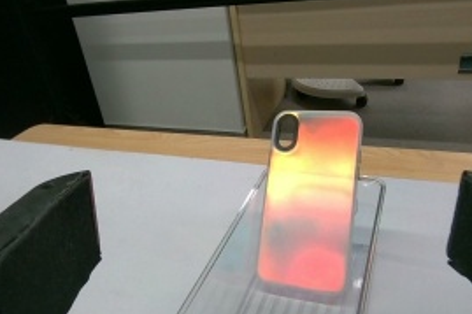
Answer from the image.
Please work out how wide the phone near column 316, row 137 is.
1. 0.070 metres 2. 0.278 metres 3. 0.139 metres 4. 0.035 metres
1.

